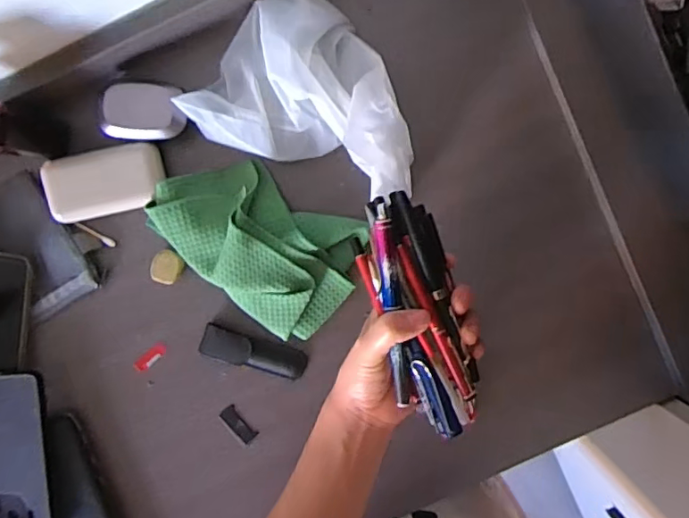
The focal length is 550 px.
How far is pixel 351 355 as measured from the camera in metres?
0.414

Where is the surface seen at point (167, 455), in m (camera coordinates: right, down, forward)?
(-0.171, 0.189, 0.526)

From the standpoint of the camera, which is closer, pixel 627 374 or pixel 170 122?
pixel 170 122

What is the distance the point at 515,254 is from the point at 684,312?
161 millimetres

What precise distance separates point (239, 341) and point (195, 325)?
0.050 metres

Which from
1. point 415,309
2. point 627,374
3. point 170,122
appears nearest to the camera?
point 415,309

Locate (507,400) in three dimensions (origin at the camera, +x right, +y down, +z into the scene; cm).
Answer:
(16.2, 14.1, 54.4)

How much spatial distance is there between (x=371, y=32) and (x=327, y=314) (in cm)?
25.4

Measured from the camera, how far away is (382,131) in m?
0.415

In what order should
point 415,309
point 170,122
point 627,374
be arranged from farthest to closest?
point 627,374, point 170,122, point 415,309

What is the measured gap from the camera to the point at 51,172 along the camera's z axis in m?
0.481

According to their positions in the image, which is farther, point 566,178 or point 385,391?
point 566,178

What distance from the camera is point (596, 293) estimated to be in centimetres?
52.1

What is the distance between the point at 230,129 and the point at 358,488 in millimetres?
307

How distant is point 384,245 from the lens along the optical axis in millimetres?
390

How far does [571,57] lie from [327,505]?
1.389 feet

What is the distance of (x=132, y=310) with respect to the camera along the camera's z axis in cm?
51.2

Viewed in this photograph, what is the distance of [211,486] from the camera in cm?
52.8

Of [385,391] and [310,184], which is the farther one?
[310,184]

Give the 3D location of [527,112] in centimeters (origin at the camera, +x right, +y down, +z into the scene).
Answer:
(16.5, -13.2, 49.5)

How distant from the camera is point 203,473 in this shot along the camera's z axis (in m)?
0.528

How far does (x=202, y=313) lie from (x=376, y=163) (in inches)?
8.74

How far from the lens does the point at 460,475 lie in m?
0.547
